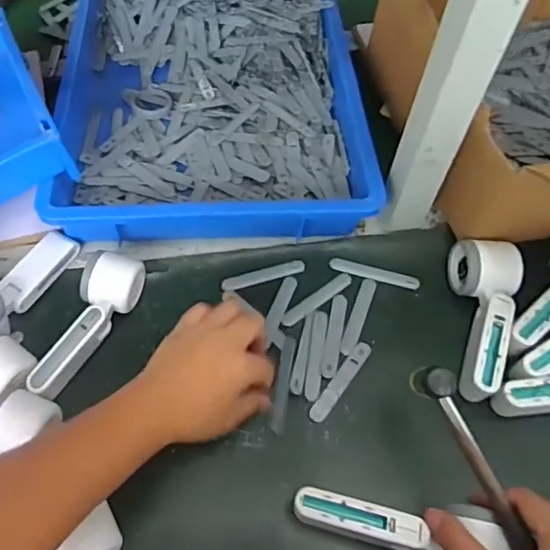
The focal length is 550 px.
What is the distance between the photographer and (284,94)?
0.739 m

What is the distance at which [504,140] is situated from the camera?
2.364 ft

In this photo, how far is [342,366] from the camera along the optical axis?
587 mm

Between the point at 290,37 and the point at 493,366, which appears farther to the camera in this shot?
the point at 290,37

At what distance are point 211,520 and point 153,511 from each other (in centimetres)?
5.5

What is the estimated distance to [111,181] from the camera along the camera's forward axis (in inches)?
26.49

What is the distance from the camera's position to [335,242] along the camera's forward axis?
2.197ft

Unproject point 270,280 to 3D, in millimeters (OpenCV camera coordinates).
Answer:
(-10, 4, 630)

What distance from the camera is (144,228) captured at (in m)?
0.607

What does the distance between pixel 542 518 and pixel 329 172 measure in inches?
15.56

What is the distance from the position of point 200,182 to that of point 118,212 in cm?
12.7

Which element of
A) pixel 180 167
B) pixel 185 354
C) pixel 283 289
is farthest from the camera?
pixel 180 167

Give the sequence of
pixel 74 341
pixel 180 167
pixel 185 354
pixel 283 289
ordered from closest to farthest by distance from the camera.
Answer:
pixel 185 354, pixel 74 341, pixel 283 289, pixel 180 167

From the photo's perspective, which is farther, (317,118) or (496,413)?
(317,118)

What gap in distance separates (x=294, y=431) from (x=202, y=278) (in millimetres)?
190

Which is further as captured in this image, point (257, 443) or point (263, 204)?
point (263, 204)

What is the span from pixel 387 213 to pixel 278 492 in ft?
1.044

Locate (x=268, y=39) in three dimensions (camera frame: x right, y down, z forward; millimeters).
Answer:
(-12, -336, 762)

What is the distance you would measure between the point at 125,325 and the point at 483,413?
14.41 inches

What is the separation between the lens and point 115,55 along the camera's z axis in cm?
79.4

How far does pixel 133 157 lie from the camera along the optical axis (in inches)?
27.31

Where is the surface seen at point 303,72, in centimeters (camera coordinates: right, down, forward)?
(3.5, -28.0, 74.8)

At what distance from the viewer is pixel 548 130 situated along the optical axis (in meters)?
0.726
